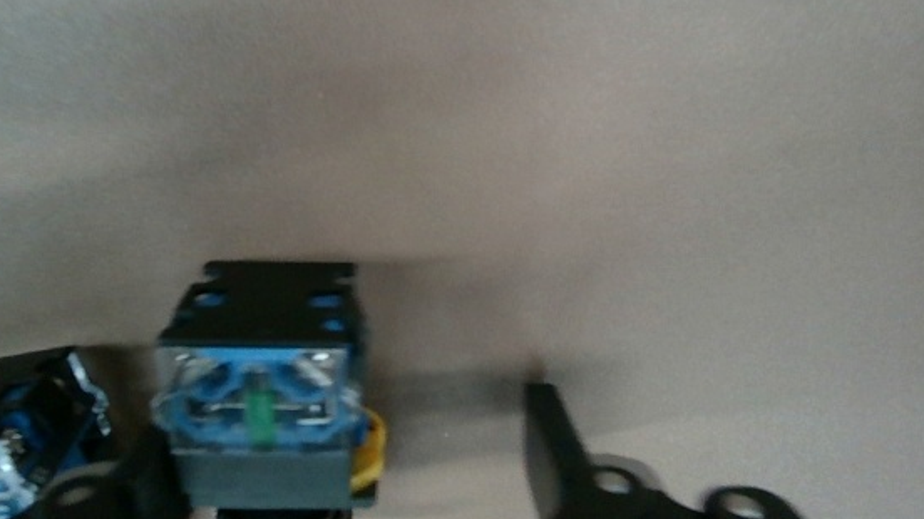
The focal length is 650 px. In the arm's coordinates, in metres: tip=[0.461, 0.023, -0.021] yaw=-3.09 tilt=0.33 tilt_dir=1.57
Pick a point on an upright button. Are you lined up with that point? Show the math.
Upright button: at (263, 384)
Going straight down, the gripper lands at: (369, 409)
Offset right in the picture: about -0.015 m
Offset up in the picture: about 0.042 m
Picture right, in the arm's axes = (cos(yaw), sin(yaw)) = (cos(-3.09), sin(-3.09)) = (-0.999, -0.052)
Picture up, in the arm's axes = (-sin(yaw), cos(yaw)) = (0.052, -0.999)
Move = offset right * picture right + offset up * picture up = -0.015 * (-0.999, -0.052) + 0.042 * (0.052, -0.999) = (0.017, -0.041) m
New position = tip + move = (0.461, 0.023) + (0.017, -0.041) = (0.478, -0.018) m
Distance to move = sqrt(0.017^2 + (-0.041)^2) = 0.044 m
Lined up (within 0.02 m)? 0.044 >= 0.02, so no
